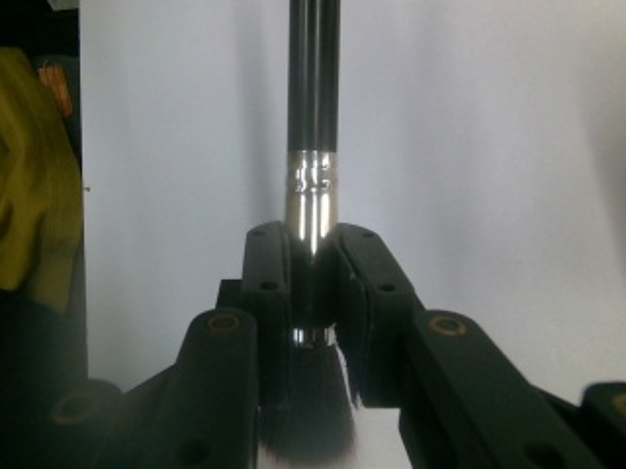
The nearer to the camera, of the point at column 26, row 360 and the point at column 143, row 131, is the point at column 143, row 131.
Between the point at column 396, row 354 and the point at column 484, row 96, the more distant from the lens is the point at column 484, row 96.
The camera sees the point at column 501, row 243 at a depth of 17.9 cm.
